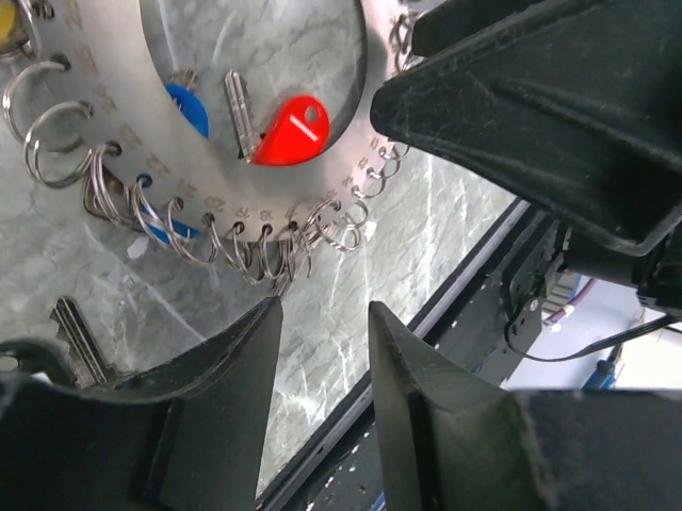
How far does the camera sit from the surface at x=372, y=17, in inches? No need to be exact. around 7in
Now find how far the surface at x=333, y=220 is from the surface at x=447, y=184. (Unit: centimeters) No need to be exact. around 9cm
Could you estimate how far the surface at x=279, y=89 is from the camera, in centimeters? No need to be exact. around 15cm
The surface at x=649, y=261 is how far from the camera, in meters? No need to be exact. around 0.30m
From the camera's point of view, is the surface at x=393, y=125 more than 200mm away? nope
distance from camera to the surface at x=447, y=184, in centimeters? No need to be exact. around 24cm
